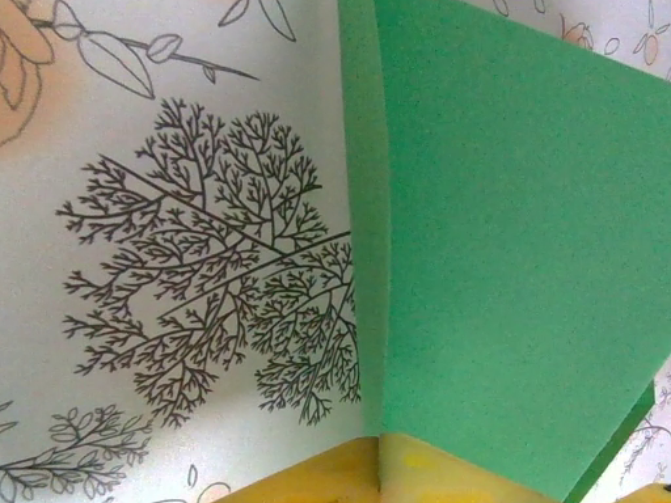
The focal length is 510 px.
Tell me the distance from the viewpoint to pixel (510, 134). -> It's about 108 millimetres away.
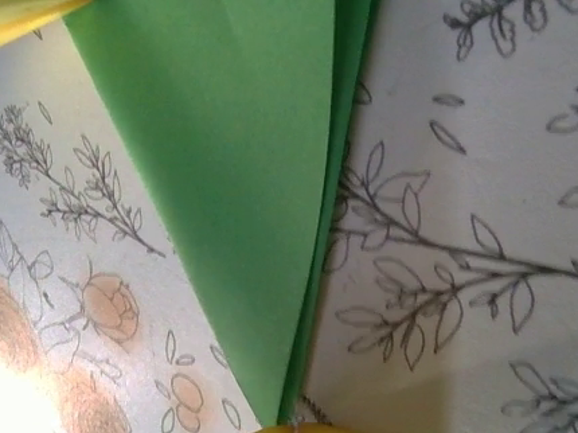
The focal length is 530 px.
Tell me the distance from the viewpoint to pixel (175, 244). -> It's about 97 millimetres away.
